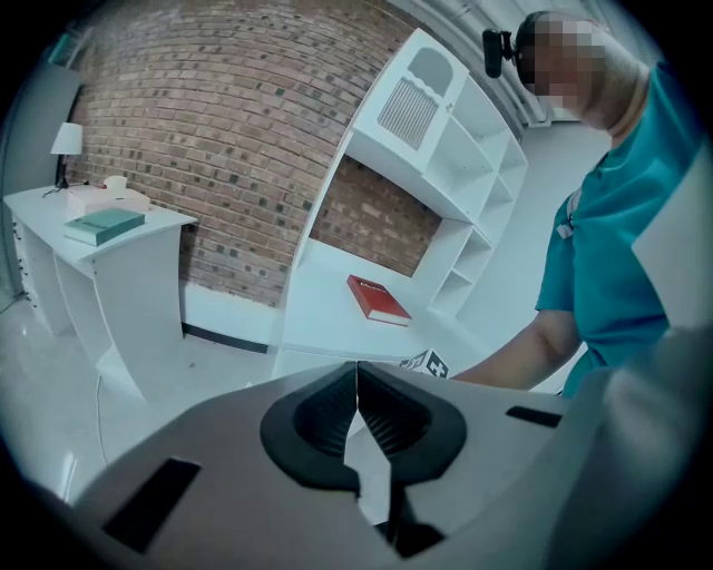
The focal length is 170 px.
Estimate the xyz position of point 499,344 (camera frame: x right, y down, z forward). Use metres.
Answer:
(0.808, 0.350, 0.745)

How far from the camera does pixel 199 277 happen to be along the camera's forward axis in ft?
2.453

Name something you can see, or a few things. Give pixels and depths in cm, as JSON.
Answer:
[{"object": "desk", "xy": [323, 317], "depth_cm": 39.9}]

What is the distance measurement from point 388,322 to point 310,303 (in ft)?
0.824

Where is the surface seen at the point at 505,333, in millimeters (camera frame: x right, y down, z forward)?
(833, 285, 736)

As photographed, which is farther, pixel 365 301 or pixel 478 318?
pixel 478 318

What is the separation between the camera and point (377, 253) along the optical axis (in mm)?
980

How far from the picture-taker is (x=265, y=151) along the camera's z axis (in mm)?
602

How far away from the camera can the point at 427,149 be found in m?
0.494

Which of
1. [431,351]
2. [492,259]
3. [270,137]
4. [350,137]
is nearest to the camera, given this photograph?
[431,351]

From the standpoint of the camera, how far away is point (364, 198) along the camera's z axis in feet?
2.695

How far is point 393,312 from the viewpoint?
0.527 m

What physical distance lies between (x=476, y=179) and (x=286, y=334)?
112.1cm

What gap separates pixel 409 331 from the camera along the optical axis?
53.7 cm

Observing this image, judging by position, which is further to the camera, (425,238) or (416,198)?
(425,238)

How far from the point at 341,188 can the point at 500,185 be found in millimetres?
890

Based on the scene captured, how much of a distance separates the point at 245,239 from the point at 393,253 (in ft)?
2.728

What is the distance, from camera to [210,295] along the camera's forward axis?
802mm
